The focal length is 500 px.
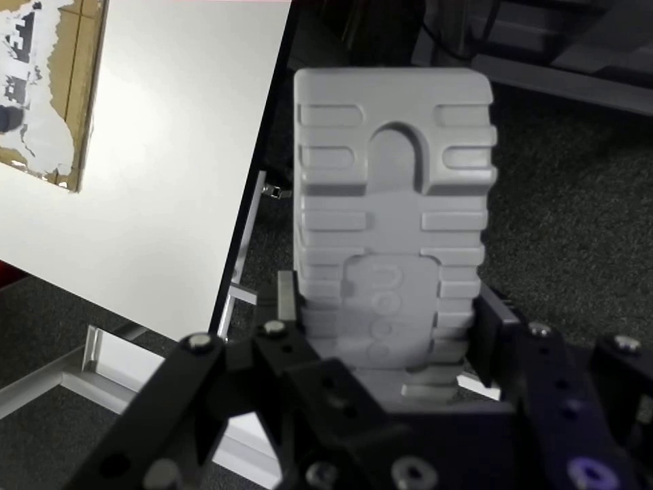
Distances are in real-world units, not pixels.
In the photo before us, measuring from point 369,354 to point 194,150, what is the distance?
370mm

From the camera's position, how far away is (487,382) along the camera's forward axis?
0.15 metres

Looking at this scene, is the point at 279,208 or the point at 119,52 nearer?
the point at 119,52

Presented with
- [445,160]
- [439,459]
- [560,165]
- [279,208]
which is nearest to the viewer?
[439,459]

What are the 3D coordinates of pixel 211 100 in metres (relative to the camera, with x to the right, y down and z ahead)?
(-0.108, -0.136, 0.459)

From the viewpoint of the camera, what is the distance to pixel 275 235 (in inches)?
53.21

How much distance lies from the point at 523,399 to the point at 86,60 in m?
0.52

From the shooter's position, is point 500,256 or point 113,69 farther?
point 500,256

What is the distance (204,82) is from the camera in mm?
458

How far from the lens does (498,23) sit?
38.31 inches

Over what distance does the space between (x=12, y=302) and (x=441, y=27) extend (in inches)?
61.02

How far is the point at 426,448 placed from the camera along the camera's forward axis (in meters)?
0.08

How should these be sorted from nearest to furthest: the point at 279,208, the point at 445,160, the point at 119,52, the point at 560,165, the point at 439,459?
1. the point at 439,459
2. the point at 445,160
3. the point at 119,52
4. the point at 560,165
5. the point at 279,208

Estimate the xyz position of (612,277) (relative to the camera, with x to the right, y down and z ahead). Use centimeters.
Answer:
(60.8, 6.9, 109.9)

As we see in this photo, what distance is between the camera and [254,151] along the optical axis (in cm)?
45.9

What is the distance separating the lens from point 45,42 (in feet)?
1.61

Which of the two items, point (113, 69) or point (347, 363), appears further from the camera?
point (113, 69)

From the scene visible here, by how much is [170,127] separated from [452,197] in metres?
0.40

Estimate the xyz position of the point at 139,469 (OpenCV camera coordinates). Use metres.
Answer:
(-0.031, 0.037, 0.080)

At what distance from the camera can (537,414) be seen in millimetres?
95

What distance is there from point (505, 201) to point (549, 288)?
0.22 metres

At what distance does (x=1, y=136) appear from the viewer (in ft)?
1.74

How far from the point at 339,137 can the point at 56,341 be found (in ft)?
5.68
